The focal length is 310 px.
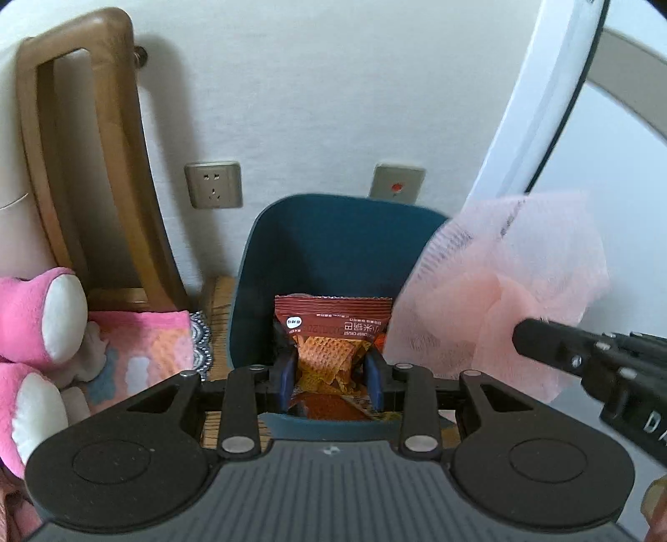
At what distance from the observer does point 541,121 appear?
1.025 feet

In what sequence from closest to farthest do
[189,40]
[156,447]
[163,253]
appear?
[156,447] → [189,40] → [163,253]

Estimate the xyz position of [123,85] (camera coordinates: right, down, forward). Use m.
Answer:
(-0.207, -0.189, 0.211)

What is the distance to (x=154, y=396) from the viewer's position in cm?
7.5

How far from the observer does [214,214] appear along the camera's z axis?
448 mm

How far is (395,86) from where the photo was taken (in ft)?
1.089

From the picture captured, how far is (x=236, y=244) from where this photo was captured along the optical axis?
0.501 metres

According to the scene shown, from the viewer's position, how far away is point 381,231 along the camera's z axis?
312 millimetres

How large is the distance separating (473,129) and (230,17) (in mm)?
347

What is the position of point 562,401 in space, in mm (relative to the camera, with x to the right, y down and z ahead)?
(318, 172, 328)

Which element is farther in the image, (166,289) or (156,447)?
(166,289)

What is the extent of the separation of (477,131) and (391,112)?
0.132 m

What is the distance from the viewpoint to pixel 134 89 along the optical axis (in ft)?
0.747

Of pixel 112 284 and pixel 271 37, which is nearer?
pixel 271 37

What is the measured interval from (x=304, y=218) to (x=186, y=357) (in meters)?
0.290

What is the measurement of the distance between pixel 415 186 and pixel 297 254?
0.231 meters

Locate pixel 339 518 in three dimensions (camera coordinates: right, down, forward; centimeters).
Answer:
(0.1, 4.0, 4.1)

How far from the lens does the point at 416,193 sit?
0.457 metres

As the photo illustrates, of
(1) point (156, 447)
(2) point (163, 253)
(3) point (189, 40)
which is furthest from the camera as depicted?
(2) point (163, 253)

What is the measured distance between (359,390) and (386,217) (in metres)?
0.211

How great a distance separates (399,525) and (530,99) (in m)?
0.454

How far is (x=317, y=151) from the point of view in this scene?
0.395m

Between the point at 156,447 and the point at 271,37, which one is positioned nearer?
the point at 156,447
